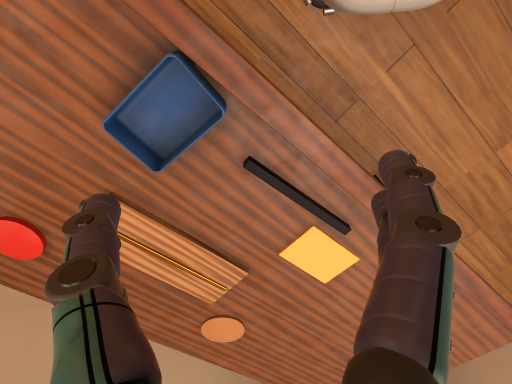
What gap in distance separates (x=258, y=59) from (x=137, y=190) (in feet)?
2.675

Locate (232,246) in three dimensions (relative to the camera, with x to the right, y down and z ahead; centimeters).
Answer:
(-4.3, 9.9, 50.0)

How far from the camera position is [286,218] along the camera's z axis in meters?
0.469

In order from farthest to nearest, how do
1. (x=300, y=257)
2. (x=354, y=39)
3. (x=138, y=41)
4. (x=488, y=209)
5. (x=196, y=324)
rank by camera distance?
(x=488, y=209), (x=354, y=39), (x=196, y=324), (x=300, y=257), (x=138, y=41)

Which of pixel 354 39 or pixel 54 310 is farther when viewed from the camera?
pixel 354 39

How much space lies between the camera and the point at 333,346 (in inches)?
27.33

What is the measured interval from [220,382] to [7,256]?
1.267 metres

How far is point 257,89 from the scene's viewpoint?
330 millimetres

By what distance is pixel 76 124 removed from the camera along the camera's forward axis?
1.218 ft

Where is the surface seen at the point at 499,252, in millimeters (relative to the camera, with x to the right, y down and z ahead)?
(1462, 363, 1648)

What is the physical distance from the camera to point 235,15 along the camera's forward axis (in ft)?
3.167

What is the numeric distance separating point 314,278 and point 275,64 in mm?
833

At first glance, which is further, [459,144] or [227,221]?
[459,144]

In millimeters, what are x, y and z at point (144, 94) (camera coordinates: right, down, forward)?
(-142, -124, 350)

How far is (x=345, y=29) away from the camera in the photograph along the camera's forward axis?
0.998 metres

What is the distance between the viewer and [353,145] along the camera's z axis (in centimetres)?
124.5

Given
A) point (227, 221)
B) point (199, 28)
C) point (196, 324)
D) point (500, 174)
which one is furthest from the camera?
point (500, 174)

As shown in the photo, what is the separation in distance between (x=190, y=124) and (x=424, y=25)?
107.3cm

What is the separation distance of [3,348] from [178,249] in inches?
38.54

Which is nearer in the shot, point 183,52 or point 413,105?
point 183,52

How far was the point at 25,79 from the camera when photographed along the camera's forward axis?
1.113ft

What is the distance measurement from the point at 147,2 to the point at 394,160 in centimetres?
31.1

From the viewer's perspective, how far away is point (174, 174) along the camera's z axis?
1.367 ft
